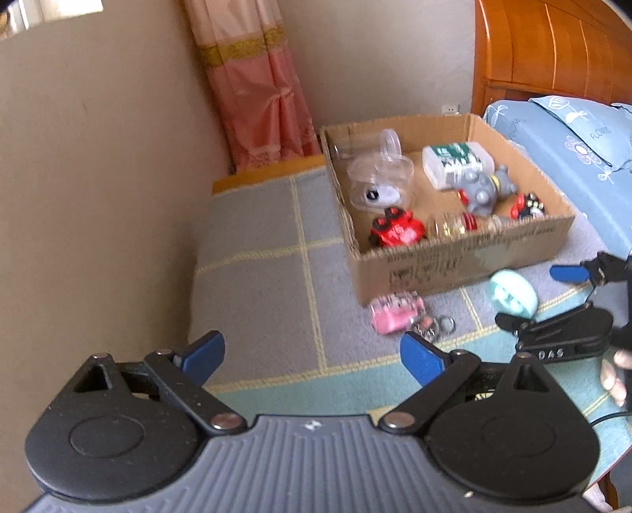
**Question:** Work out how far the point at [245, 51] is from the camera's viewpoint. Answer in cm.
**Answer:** Roughly 53.8 centimetres.

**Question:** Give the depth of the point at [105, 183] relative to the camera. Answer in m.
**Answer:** Roughly 0.259 metres.

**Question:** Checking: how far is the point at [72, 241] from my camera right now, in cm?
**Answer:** Roughly 20.3 centimetres.

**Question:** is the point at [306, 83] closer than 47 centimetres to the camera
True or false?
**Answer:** False.

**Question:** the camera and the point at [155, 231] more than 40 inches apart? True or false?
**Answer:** False.

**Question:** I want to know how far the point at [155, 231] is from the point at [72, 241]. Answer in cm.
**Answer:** Roughly 16.2 centimetres.

